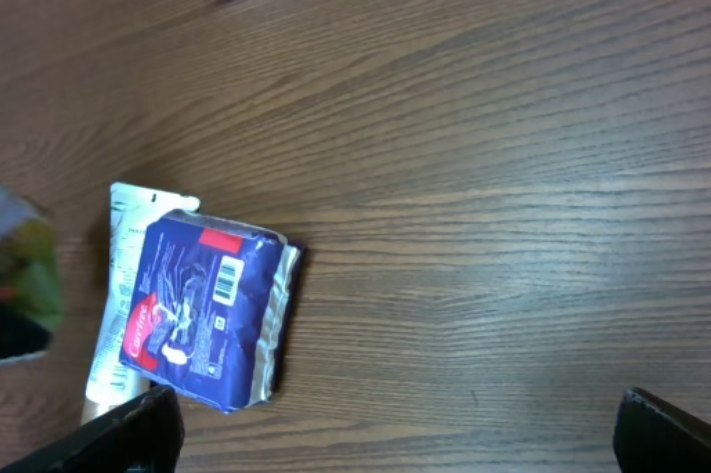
> Relative to the green packet, is the purple pack on the left or the right in the image?
Right
> Would the gripper fingertips overshoot the purple pack given a forward move of 0.5 m?
Yes
